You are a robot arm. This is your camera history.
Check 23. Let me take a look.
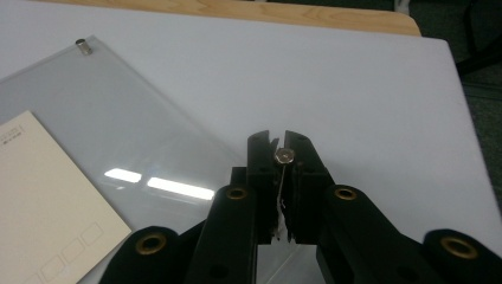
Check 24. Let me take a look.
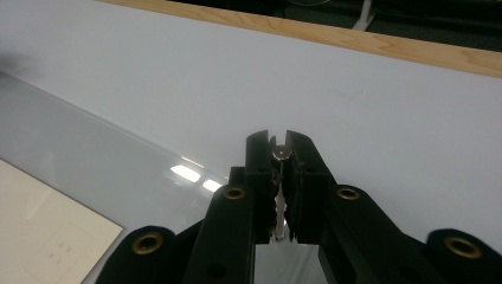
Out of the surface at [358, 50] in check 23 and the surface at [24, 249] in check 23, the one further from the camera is the surface at [358, 50] in check 23.
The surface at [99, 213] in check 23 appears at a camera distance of 14.2 centimeters.
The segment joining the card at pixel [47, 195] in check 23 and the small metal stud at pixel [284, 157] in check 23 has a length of 14.7 centimeters.
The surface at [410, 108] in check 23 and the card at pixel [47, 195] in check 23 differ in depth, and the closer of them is the card at pixel [47, 195] in check 23.
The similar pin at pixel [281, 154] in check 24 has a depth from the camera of 9.0 centimeters.
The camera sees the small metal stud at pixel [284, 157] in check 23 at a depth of 8.9 centimeters.
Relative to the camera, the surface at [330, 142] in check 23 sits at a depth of 16.2 centimeters.
